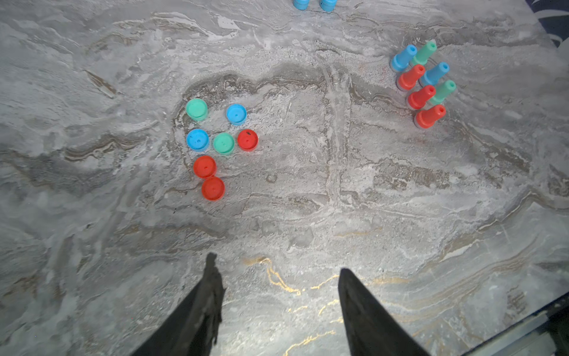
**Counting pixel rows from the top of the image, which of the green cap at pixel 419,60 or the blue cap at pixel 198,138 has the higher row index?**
the blue cap

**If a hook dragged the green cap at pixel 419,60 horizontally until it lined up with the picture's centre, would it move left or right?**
left

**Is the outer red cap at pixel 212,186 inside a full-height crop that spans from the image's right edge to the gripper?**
no

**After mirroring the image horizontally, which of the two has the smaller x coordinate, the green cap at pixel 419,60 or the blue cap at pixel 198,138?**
the green cap

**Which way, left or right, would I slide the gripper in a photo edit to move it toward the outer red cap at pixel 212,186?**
left

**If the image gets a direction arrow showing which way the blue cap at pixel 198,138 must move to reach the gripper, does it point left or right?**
right

